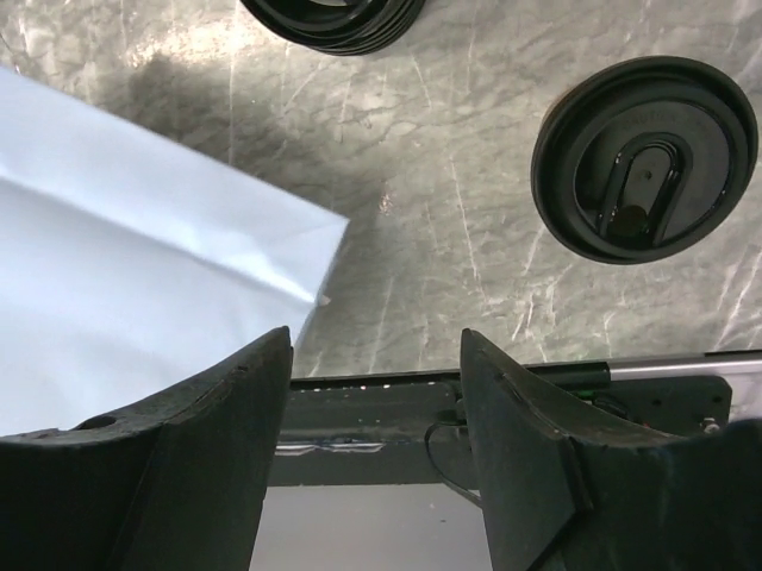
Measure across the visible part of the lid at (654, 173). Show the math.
True span ≈ 8.3 cm
Edges: (590, 77), (698, 239)
Span in the image = √((698 − 590)² + (239 − 77)²) = 195 px
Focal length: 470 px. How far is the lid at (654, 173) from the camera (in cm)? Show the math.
Distance from the camera = focal length × true span / span in the image = 470 × 8.3 / 195 = 20.0 cm
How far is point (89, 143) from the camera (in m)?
0.227
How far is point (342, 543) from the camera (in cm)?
49.4
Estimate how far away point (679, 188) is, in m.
0.190
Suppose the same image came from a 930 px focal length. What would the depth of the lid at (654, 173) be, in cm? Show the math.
Distance from the camera = focal length × true span / span in the image = 930 × 8.3 / 195 = 39.6 cm
